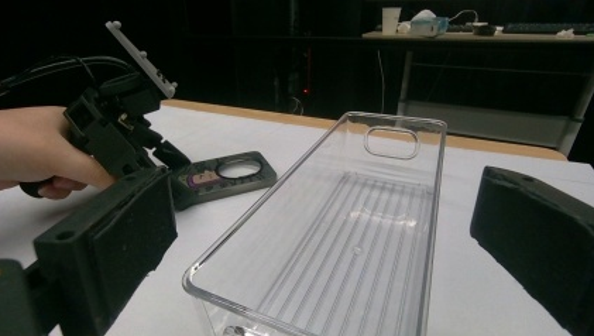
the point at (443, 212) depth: 28.8 cm.
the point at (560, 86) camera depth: 137.9 cm.
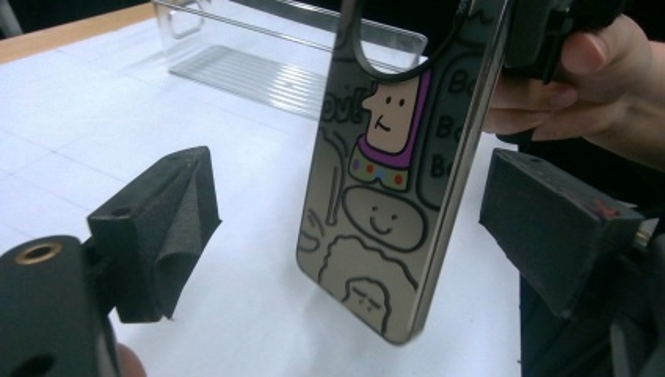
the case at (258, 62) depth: 34.4 cm.
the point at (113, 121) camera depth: 29.1 cm.
